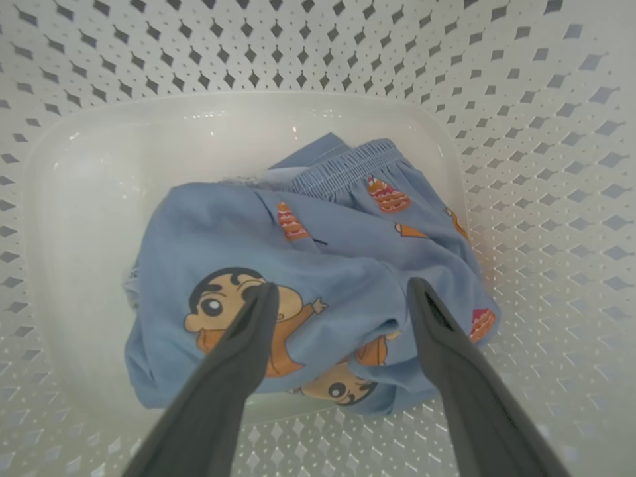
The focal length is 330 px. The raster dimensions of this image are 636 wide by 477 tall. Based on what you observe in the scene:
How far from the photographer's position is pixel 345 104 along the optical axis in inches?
6.53

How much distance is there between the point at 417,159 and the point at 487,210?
0.157 ft

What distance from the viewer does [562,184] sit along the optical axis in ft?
0.40

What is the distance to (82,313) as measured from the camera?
16.6 cm

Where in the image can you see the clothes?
[326,239]

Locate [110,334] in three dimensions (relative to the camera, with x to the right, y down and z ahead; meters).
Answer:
(-0.101, 0.047, 0.167)

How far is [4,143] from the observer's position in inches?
5.59

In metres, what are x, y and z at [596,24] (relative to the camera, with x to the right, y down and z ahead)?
(0.086, -0.067, 0.087)

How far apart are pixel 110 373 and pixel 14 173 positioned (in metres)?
0.10

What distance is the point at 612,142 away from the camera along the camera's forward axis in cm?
10.0

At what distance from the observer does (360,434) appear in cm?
17.2

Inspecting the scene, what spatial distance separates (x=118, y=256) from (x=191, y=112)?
3.10 inches

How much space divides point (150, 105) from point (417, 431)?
0.21 meters

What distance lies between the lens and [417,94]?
0.506ft

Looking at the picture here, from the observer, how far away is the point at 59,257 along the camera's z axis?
0.16 m
